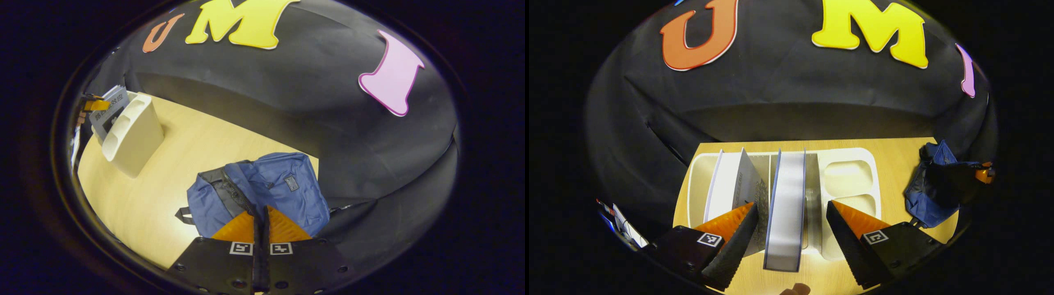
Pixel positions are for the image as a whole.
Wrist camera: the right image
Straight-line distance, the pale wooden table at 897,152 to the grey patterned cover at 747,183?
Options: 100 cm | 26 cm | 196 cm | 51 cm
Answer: 51 cm
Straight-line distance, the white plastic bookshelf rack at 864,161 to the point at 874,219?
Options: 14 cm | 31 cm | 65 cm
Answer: 14 cm
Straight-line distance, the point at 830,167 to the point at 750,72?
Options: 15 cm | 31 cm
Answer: 31 cm
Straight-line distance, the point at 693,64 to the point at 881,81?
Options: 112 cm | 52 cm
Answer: 52 cm
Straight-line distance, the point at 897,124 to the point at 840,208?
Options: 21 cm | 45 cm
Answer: 45 cm
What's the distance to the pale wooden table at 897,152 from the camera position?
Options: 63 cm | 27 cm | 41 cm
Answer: 41 cm
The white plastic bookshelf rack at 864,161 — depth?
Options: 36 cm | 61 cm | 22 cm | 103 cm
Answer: 22 cm
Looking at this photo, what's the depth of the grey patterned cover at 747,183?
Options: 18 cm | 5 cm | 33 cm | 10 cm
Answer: 18 cm
